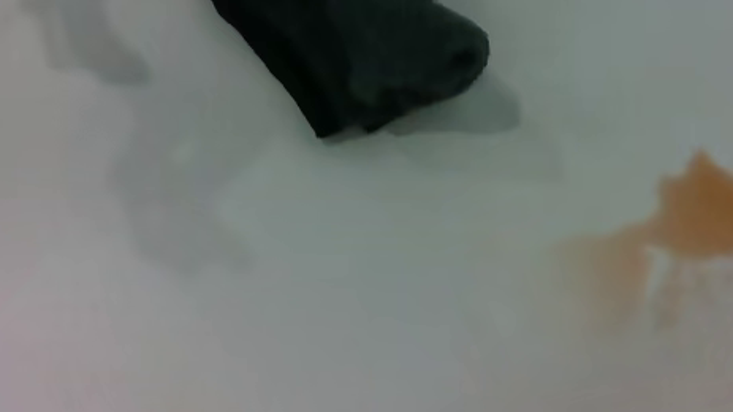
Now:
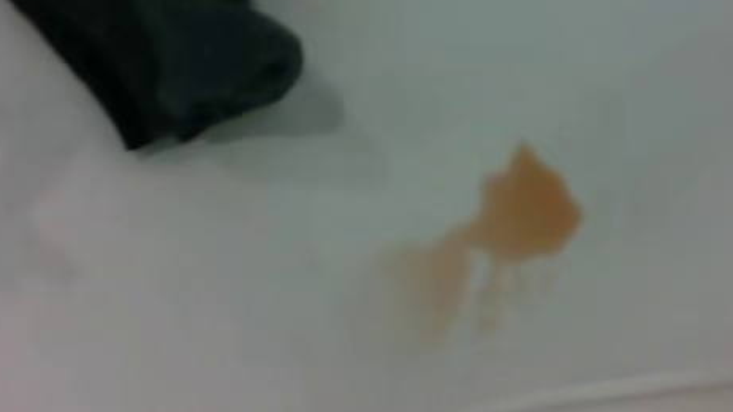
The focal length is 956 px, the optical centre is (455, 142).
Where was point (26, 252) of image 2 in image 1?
[219, 227]
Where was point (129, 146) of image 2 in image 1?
[317, 134]
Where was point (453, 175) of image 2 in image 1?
[629, 175]
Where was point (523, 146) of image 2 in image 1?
[700, 153]
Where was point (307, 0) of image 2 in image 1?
[485, 14]
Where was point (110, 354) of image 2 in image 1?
[294, 323]
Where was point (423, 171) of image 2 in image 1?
[599, 171]
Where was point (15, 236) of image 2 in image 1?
[209, 212]
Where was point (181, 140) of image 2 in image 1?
[367, 131]
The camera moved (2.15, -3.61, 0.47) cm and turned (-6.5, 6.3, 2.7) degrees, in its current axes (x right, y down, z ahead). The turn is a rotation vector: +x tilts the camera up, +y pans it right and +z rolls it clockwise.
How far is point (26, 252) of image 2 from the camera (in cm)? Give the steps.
Same point in image 1: (219, 227)
Lens distortion: small
Without the rotation = (219, 227) rotated by (6.5, -6.3, -2.7) degrees = (107, 133)
Parallax in y = 133 − 252 = -119 px
Pixels from centre = 133 − 142 = -9 px
Depth = (focal length × move down − pixels from centre × move ahead) ÷ parallax = (956 × (-3.61) − (-9) × 0.47) ÷ (-119) = (-3451.16 − (-4.23)) ÷ (-119) = -3446.93 ÷ (-119) = 29.0 cm
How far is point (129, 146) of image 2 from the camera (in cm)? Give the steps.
Same point in image 1: (317, 134)
Lens distortion: small
Without the rotation = (317, 134) rotated by (6.5, -6.3, -2.7) degrees = (203, 33)
Parallax in y = 33 − 146 = -113 px
Pixels from centre = 33 − 142 = -109 px
Depth = (focal length × move down − pixels from centre × move ahead) ÷ parallax = (956 × (-3.61) − (-109) × 0.47) ÷ (-113) = (-3451.16 − (-51.23)) ÷ (-113) = -3399.93 ÷ (-113) = 30.1 cm
